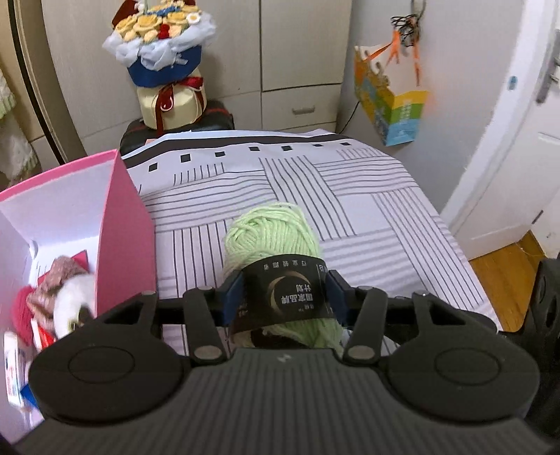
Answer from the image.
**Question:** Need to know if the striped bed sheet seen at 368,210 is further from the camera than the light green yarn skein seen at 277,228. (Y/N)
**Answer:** Y

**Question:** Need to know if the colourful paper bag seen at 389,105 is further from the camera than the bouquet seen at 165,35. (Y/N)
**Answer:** Y

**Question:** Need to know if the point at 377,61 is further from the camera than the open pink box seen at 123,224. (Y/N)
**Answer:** Y

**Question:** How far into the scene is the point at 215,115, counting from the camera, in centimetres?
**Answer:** 71.9 centimetres

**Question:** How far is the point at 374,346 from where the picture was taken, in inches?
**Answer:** 2.4 inches

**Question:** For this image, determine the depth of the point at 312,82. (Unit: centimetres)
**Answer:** 92.7 centimetres

